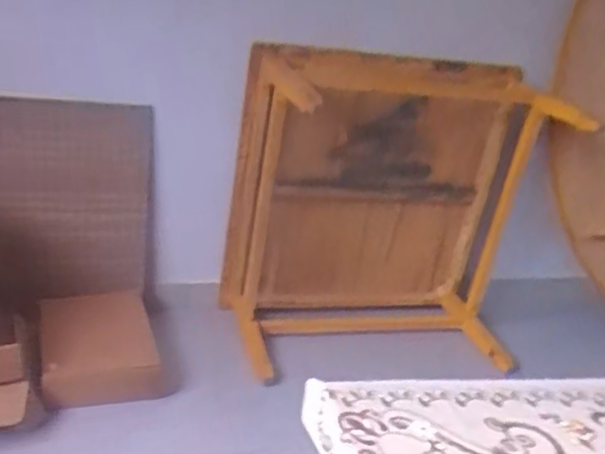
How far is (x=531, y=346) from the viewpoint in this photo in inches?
88.14

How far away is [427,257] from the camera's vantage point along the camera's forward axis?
1943 mm

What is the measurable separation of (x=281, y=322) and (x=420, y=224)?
0.487 m

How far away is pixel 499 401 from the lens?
718mm

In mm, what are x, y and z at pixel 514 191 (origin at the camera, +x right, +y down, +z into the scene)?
(579, -99, 1801)

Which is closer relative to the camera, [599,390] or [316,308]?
[599,390]

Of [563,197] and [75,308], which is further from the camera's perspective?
[563,197]

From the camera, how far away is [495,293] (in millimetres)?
2088

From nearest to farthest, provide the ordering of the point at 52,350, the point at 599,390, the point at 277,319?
the point at 599,390, the point at 52,350, the point at 277,319

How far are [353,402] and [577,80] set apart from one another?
1430 millimetres

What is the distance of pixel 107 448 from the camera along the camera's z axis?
4.297 ft

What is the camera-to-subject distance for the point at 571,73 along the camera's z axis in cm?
176.9

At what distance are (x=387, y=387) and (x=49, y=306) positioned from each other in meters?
1.039

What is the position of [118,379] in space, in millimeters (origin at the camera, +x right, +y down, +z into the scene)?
(-416, 346, 1439)

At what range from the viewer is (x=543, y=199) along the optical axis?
1.853 meters

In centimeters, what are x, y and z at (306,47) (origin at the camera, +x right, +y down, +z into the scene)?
(0.8, -37.4, 135.0)

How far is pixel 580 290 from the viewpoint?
6.874 feet

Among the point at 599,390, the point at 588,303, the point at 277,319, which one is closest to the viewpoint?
the point at 599,390

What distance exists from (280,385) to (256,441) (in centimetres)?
23.0

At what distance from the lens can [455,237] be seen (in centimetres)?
189.8

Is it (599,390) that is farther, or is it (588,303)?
(588,303)

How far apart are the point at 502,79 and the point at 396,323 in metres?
0.725

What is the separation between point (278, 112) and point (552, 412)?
978mm
